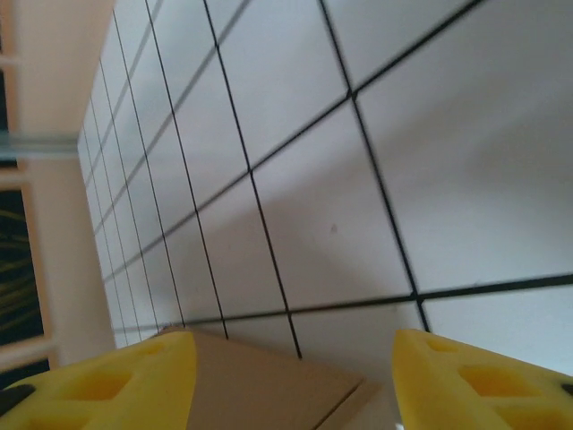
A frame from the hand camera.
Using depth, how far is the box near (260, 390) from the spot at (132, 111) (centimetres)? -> 37.0 cm
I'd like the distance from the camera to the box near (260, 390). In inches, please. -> 8.0 in
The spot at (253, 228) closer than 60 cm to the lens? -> Yes
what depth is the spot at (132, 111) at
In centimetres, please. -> 43.4 cm
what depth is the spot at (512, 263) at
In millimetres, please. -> 125 mm
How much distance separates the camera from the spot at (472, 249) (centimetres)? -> 13.6 cm
